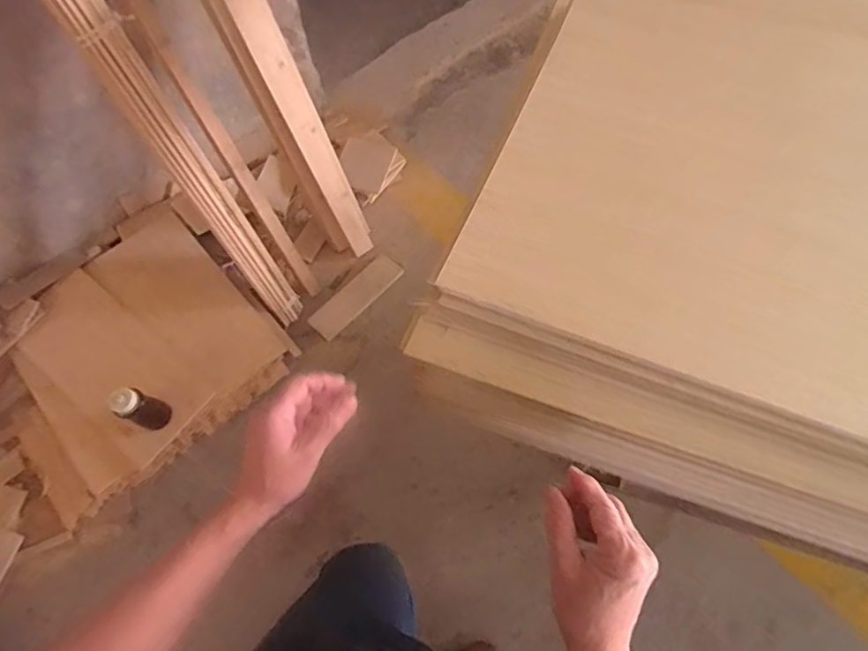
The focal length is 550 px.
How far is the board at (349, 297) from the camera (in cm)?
172.6
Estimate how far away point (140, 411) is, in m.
1.381
